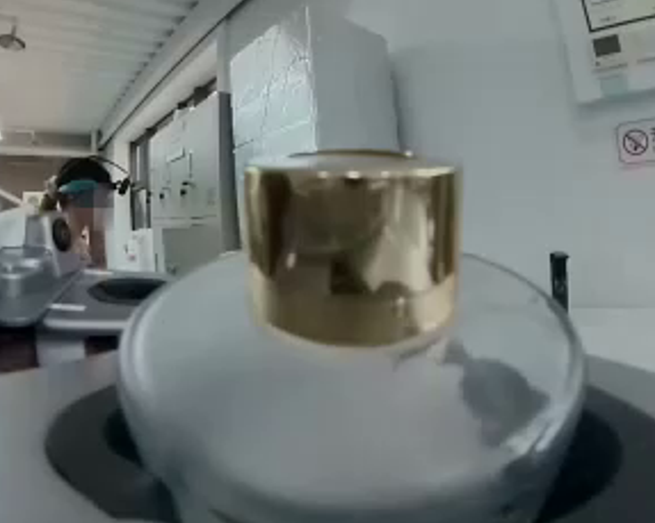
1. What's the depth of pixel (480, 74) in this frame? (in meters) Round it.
0.86 m, roughly.
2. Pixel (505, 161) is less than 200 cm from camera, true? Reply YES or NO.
YES
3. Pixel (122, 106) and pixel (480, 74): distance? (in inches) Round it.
Just about 165 in.
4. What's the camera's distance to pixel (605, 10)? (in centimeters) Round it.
I'd estimate 54 cm.
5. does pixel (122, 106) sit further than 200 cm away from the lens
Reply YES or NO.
YES
